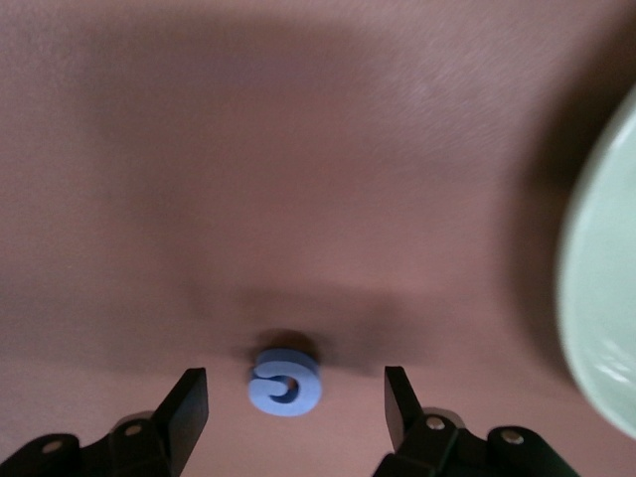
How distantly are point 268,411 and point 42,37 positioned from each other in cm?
15.4

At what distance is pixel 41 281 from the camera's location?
0.15 metres

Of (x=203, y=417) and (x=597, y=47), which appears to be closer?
(x=597, y=47)

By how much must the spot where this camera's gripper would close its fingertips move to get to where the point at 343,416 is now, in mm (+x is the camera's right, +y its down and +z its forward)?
(21, 20, 8)

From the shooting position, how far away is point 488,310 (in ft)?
0.49

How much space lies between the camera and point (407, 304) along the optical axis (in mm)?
147

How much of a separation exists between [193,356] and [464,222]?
12.0 cm

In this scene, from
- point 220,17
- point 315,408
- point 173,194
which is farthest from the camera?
point 315,408

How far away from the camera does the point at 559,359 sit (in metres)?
0.16

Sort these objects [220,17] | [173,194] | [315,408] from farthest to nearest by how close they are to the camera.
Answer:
[315,408], [173,194], [220,17]

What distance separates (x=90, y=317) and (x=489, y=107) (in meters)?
0.17

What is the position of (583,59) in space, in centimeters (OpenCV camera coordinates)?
(7.8, -5.4, 11.3)

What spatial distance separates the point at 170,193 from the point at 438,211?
0.09 metres

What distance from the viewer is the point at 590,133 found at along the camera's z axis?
122 mm

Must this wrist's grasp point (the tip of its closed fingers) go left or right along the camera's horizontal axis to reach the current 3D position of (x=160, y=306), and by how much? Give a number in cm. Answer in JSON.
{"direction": "left", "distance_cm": 5.2}

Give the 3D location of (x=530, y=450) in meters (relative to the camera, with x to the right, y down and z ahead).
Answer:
(0.052, 0.053, 0.095)

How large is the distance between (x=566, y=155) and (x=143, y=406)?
0.20 metres

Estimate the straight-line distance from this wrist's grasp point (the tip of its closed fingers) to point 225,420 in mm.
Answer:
41

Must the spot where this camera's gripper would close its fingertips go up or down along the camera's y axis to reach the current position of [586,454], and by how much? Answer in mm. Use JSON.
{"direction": "down", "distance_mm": 42}

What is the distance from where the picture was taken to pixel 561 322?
14.1 centimetres

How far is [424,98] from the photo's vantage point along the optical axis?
0.386 ft

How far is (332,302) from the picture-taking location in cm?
14.8

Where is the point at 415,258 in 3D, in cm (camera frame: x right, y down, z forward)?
(3.5, 0.7, 14.0)

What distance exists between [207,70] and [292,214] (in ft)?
0.17

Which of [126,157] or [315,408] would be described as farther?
[315,408]

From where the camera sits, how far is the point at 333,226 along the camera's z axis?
135 millimetres

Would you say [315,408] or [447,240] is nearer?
[447,240]
